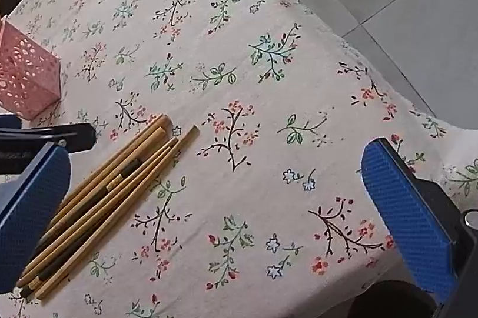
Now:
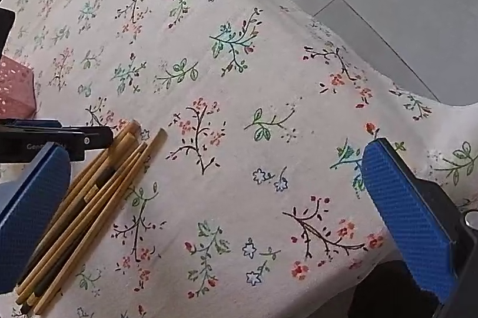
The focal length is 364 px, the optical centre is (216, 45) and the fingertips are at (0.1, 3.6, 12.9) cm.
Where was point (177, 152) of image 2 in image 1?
[209, 149]
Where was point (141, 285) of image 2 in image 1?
[158, 275]
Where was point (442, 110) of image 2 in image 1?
[456, 132]
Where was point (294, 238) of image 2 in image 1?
[317, 236]
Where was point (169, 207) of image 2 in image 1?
[195, 200]
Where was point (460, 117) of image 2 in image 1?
[471, 138]
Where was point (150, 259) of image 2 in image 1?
[171, 250]
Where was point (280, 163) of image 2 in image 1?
[309, 165]
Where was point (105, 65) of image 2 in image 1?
[139, 62]
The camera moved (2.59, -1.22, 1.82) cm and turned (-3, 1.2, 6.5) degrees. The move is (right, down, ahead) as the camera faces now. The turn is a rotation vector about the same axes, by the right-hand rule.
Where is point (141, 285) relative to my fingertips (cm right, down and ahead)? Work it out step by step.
Match in image 1: (158, 275)
Lens distortion: too large to triangulate
Estimated depth ≈ 22.0 cm
Right of the camera ≈ -5.5 cm
Down from the camera ≈ 17.7 cm
From the fingertips = (right, down, depth) − fingertips = (-5.5, 17.7, 22.0) − (0.1, 3.6, 12.9) = (-5.6, 14.1, 9.1) cm
Would the fingertips close on that exact spot? no
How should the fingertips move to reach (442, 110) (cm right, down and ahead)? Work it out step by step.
Match in image 1: (456, 132)
Lens distortion: large, but it mostly cancels out here
Without the rotation = (456, 132) rotated by (3, -1.2, -6.5) degrees = (450, 85)
Parallax in y = 85 − 110 = -25 px
Pixels from centre = 85 − 45 = 40 px
Depth = (focal length × move down − pixels from centre × move ahead) ÷ parallax = (364 × (-1.22) − 40 × 1.82) ÷ (-25) = (-444.08 − 72.8) ÷ (-25) = -516.88 ÷ (-25) = 20.7 cm
Right of the camera ≈ 15.2 cm
Down from the camera ≈ 4.4 cm
From the fingertips = (right, down, depth) − fingertips = (15.2, 4.4, 20.7) − (0.1, 3.6, 12.9) = (15.1, 0.8, 7.8) cm
Would the fingertips close on that exact spot? no
